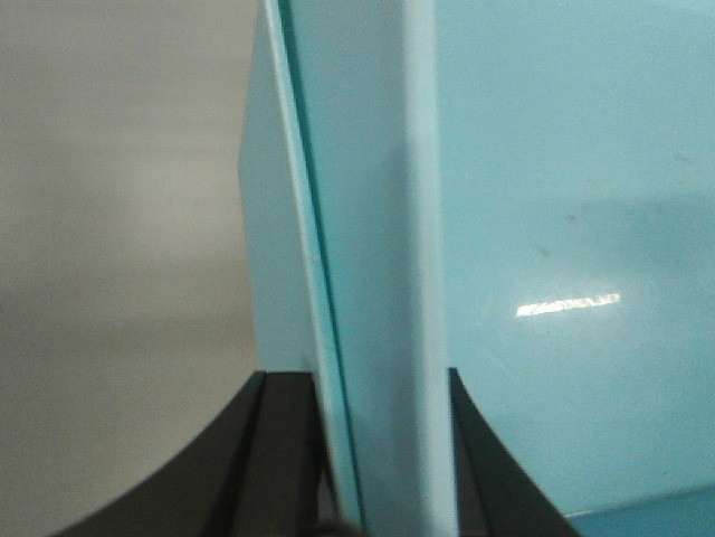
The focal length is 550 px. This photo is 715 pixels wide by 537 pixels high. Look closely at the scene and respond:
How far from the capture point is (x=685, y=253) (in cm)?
22.4

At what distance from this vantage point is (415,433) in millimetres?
78

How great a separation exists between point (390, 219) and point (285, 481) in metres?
0.040

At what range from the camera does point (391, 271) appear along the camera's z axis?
8.4 centimetres

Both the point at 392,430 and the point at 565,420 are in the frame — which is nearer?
the point at 392,430

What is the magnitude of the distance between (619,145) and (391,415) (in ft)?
0.586

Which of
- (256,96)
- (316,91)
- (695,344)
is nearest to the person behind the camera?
(316,91)

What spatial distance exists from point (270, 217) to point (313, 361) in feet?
0.215

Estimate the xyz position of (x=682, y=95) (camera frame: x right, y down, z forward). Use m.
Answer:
(0.137, -0.060, 0.227)

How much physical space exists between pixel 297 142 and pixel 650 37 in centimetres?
18.0

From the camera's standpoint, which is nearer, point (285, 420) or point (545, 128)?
point (285, 420)

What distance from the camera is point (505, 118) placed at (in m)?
0.196

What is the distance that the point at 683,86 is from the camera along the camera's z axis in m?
0.227

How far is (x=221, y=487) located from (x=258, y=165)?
0.127 meters

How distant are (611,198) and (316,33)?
156 mm

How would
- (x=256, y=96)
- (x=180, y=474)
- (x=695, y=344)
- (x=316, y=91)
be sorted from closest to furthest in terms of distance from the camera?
(x=180, y=474), (x=316, y=91), (x=256, y=96), (x=695, y=344)

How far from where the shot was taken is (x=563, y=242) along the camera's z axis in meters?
0.203

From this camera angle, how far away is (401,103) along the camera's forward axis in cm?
7.6

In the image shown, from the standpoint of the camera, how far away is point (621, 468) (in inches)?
8.22

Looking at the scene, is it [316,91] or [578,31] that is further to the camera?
[578,31]

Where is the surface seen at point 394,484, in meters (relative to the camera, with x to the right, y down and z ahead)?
(0.008, 0.036, 0.084)

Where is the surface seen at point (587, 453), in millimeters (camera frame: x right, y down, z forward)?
(88, 76, 203)

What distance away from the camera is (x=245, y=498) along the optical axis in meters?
0.075
